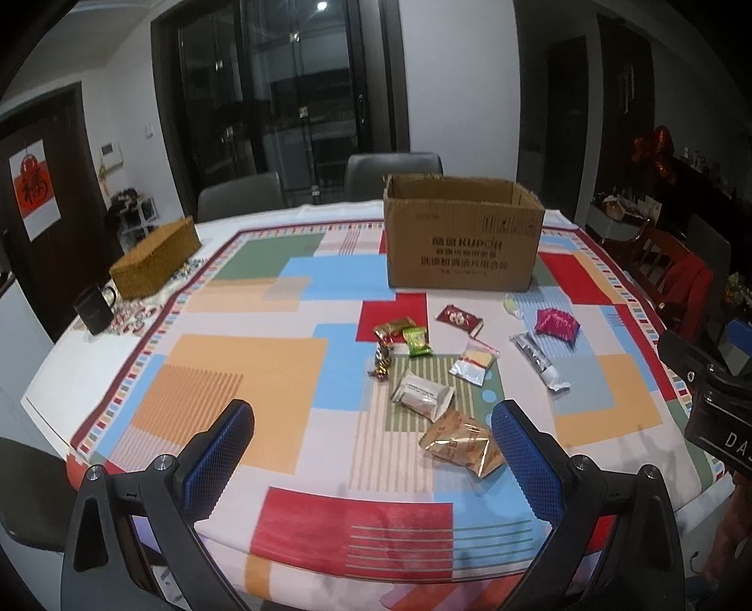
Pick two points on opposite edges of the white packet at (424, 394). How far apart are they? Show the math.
True span ≈ 3.6 cm
Edges: (415, 412), (431, 381)
Span in pixels = √((431 − 415)² + (412 − 381)²) = 35 px
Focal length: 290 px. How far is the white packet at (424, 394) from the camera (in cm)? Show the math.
Distance = focal length × true span / span in pixels = 290 × 3.6 / 35 = 29.8 cm
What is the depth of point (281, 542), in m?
0.191
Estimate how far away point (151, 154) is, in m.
1.342
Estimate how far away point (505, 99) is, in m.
1.042
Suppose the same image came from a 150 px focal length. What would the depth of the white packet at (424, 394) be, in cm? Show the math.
Distance = focal length × true span / span in pixels = 150 × 3.6 / 35 = 15.4 cm
